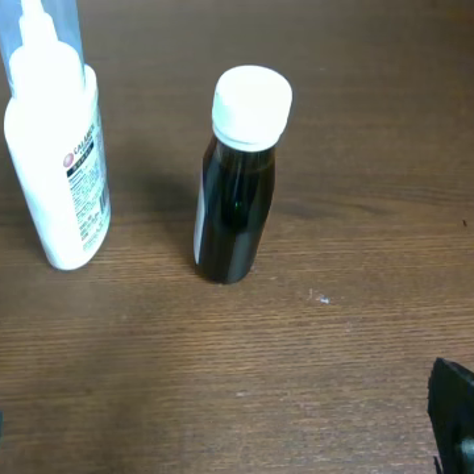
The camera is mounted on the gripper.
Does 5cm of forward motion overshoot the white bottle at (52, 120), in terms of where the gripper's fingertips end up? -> nope
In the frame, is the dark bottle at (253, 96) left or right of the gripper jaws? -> right
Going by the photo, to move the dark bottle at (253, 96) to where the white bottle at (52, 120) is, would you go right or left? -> left
